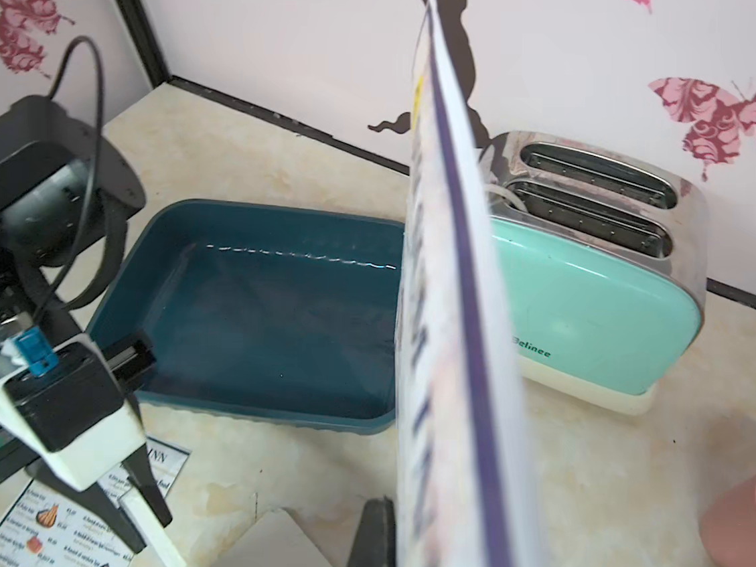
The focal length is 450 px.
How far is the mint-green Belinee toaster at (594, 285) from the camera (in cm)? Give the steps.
Actual size ≈ 25.5 cm
Opposite edges: (594, 148), (594, 403)
Size in pixels = 403 - 148 = 255 px
Depth = focal length · actual size / size in pixels = 450 · 25.5 / 255 = 45.0 cm
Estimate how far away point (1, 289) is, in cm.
24.5
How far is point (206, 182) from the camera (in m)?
0.717
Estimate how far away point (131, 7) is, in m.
0.795
